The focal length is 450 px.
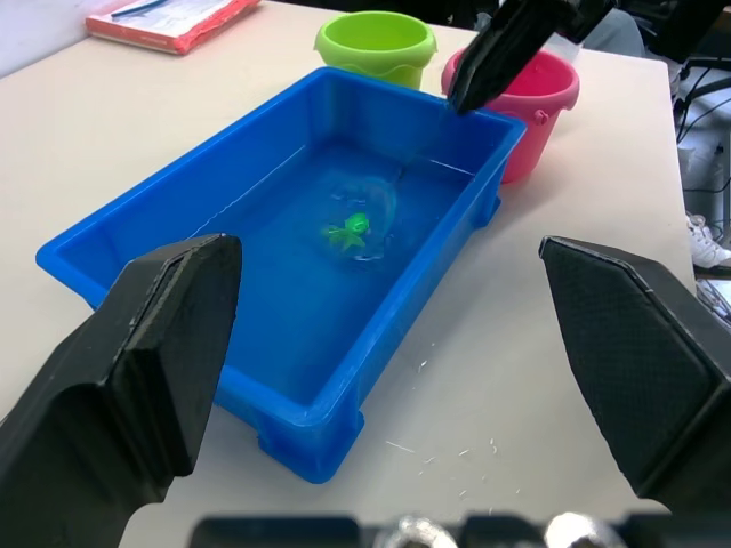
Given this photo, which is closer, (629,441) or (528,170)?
(629,441)

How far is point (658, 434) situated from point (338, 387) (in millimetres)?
103

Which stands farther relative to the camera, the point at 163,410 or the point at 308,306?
the point at 308,306

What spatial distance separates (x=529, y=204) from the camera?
13.93 inches

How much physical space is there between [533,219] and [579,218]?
3.9cm

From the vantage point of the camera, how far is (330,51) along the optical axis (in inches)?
14.97

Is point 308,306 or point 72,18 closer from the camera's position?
point 308,306

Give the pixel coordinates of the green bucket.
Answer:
[376, 43]

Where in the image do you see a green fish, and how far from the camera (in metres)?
[356,226], 0.313 metres

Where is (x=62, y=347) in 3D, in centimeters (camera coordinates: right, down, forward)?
(-3.9, 1.0, 5.7)

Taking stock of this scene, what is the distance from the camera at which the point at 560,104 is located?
276 mm

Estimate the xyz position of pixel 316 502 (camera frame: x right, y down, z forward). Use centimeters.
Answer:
(-1.9, 10.3, 19.7)

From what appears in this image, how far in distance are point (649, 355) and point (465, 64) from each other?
0.731ft

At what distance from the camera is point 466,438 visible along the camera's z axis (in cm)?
21.9

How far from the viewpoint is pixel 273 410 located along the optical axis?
13.7 centimetres

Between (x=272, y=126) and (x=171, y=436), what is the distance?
29.9 cm

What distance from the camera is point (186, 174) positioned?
276mm

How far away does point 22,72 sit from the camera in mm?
539

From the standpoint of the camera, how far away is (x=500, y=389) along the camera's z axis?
0.776ft
